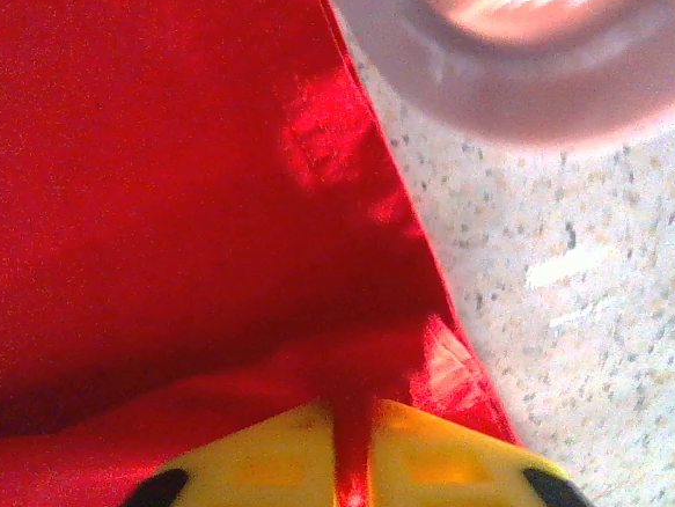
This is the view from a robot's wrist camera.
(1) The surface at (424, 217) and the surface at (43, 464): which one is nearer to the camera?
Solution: The surface at (424, 217), I think.
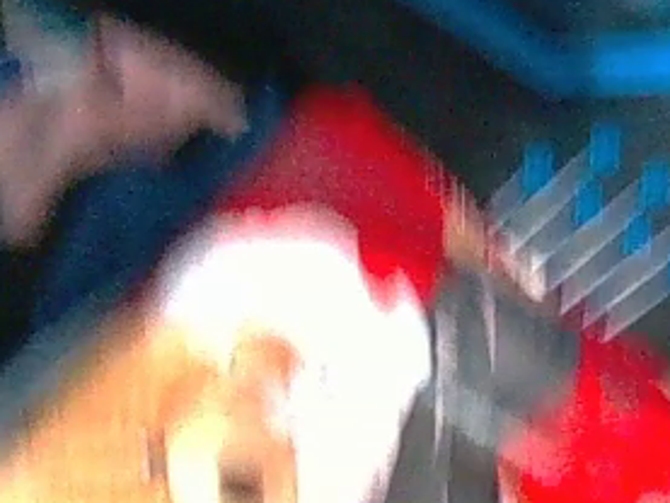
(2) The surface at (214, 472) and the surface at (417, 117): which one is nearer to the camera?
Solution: The surface at (214, 472), I think.
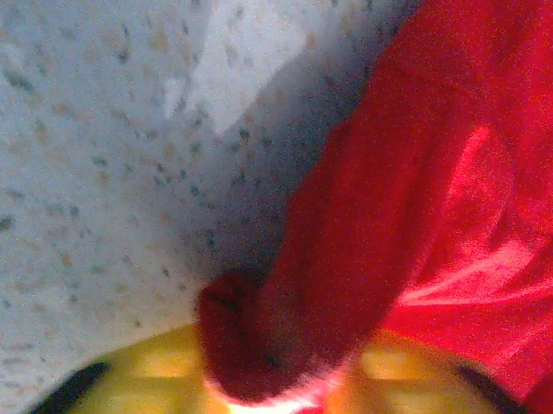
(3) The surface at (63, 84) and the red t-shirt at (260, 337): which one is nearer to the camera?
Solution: The surface at (63, 84), I think.
